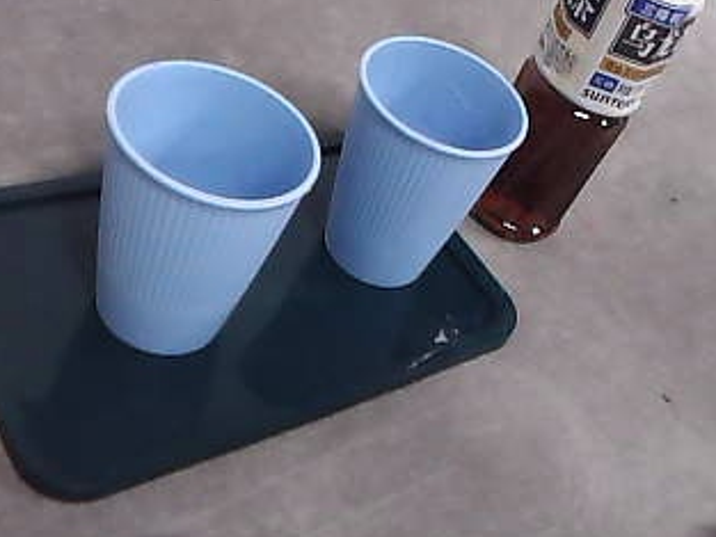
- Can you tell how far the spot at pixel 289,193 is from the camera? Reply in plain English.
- From the lens, the spot at pixel 289,193 is about 40.1 cm away.
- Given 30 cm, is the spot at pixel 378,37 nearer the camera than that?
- No.
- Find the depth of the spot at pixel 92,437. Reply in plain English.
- In camera coordinates, the spot at pixel 92,437 has a depth of 42.8 cm.
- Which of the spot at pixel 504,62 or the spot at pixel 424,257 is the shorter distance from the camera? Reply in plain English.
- Of the spot at pixel 504,62 and the spot at pixel 424,257, the one in front from the camera's view is the spot at pixel 424,257.
